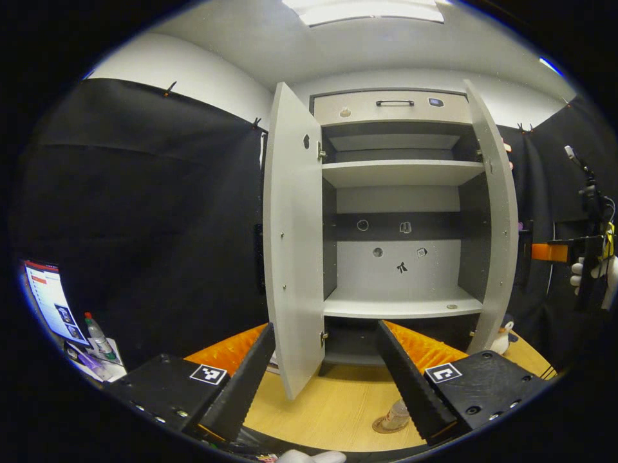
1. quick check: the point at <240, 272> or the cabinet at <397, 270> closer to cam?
The cabinet at <397, 270>.
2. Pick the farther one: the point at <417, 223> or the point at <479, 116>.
The point at <417, 223>.
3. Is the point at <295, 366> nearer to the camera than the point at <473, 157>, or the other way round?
The point at <295, 366>.
